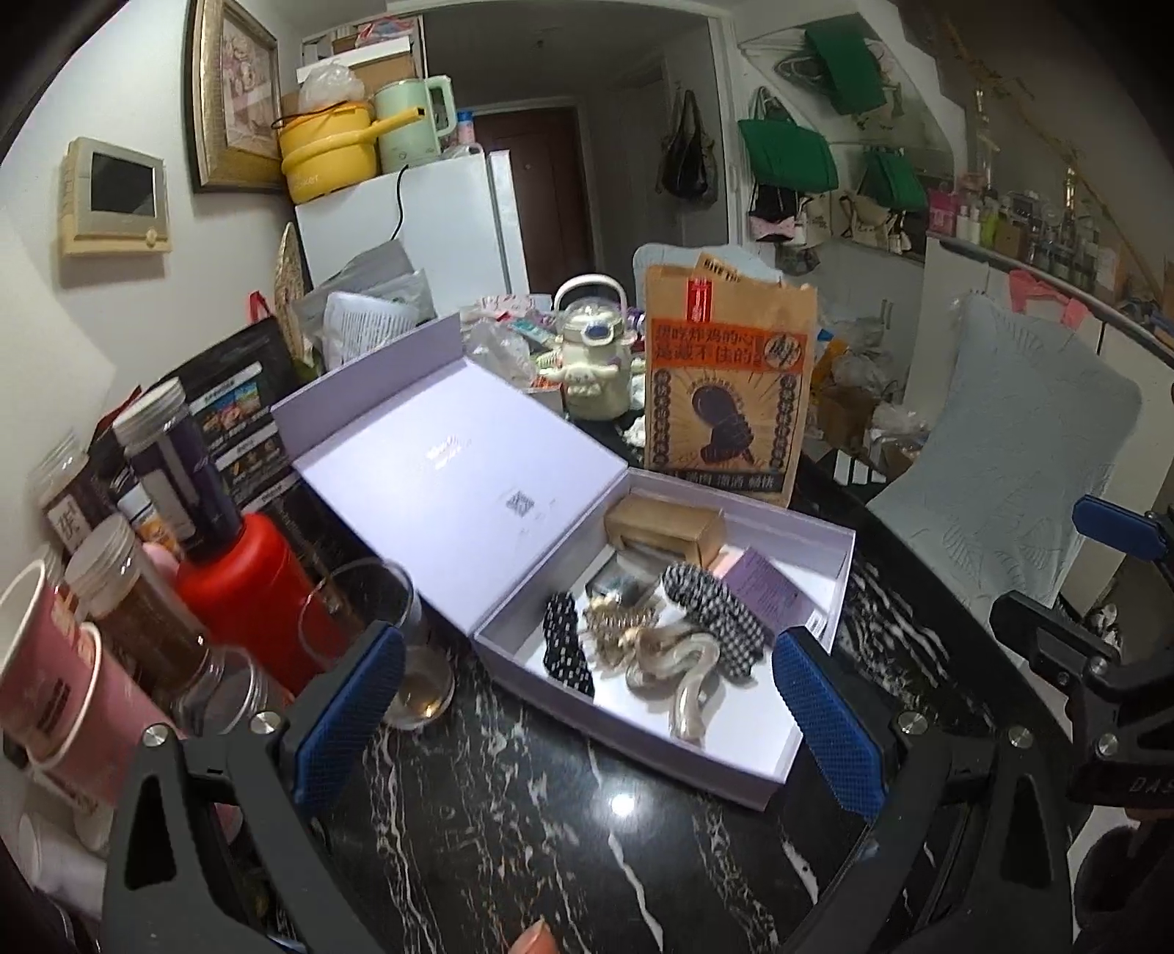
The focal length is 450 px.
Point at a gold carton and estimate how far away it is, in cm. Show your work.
Pixel: (665, 525)
Opposite edges: (604, 516), (724, 542)
Apparent size = sqrt((724 - 604)^2 + (542 - 516)^2) = 123 px
True size: about 10.8 cm
Distance = focal length * true size / apparent size = 450 * 10.8 / 123 = 39.5 cm
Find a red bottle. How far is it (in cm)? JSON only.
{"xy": [243, 588], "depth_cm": 22.9}
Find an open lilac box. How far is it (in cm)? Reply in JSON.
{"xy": [764, 789], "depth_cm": 20.0}
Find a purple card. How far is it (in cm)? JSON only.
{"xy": [767, 588], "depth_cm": 32.0}
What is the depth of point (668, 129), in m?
1.873
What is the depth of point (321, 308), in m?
0.517
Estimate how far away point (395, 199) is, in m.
0.765
